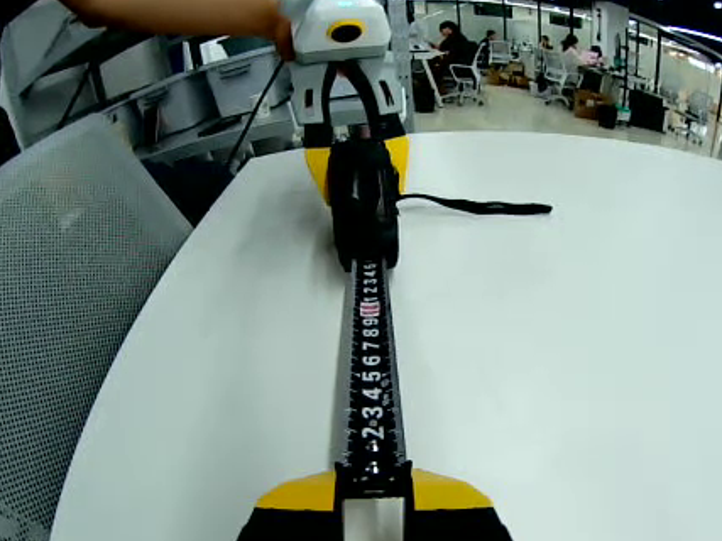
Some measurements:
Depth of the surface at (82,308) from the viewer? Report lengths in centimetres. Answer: The estimated depth of the surface at (82,308) from the camera is 25.1 centimetres.
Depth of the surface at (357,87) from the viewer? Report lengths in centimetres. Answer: The estimated depth of the surface at (357,87) from the camera is 28.6 centimetres.
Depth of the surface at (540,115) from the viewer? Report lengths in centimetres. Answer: The estimated depth of the surface at (540,115) from the camera is 374.1 centimetres.
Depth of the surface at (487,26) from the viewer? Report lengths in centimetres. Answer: The estimated depth of the surface at (487,26) from the camera is 485.9 centimetres.
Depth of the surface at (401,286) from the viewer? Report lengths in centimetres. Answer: The estimated depth of the surface at (401,286) from the camera is 24.9 centimetres.
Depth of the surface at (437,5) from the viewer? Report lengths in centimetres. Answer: The estimated depth of the surface at (437,5) from the camera is 477.9 centimetres.
